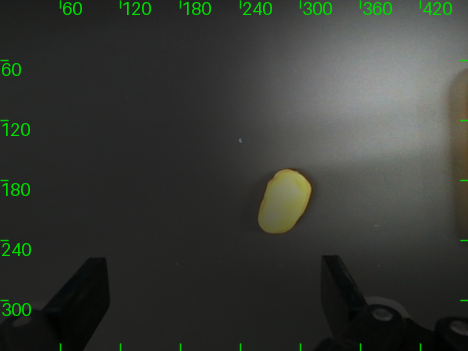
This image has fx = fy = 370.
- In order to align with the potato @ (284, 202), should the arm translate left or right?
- right
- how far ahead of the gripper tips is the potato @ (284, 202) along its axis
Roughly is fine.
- 324 mm
